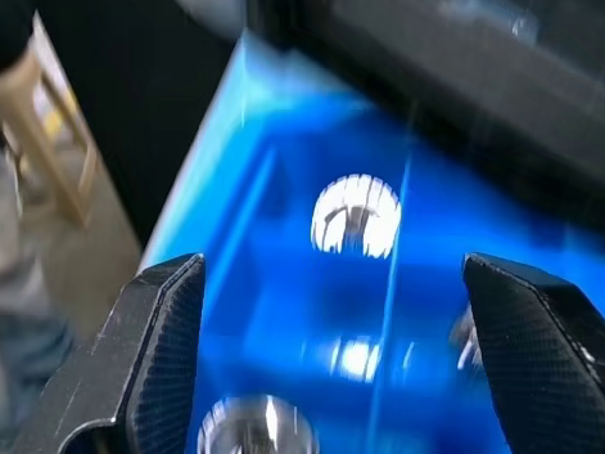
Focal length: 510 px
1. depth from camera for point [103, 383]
~2.5 inches
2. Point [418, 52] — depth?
~3.2 inches
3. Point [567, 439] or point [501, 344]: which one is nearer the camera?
point [567, 439]
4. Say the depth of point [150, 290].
~3.1 inches
